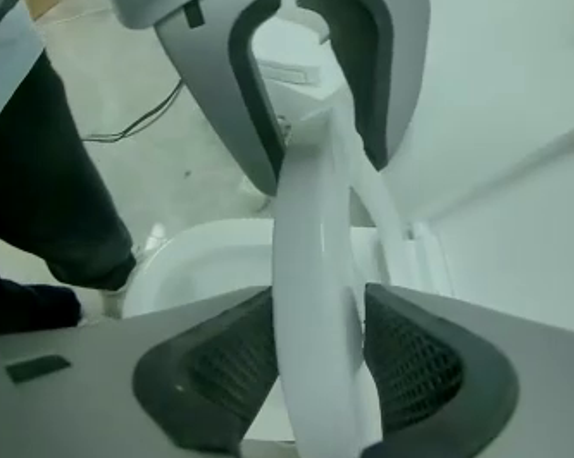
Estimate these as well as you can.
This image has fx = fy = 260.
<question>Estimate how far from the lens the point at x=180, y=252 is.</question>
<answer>About 41.1 cm.</answer>
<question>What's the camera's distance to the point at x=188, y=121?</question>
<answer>About 98.9 cm.</answer>
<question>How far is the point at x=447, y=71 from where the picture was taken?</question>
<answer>About 67.2 cm.</answer>
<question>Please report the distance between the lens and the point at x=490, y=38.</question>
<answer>About 48.7 cm.</answer>
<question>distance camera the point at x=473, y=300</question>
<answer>About 40.6 cm.</answer>
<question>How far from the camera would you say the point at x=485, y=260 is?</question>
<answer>About 39.2 cm.</answer>
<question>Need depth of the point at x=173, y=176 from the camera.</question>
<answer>About 89.3 cm.</answer>
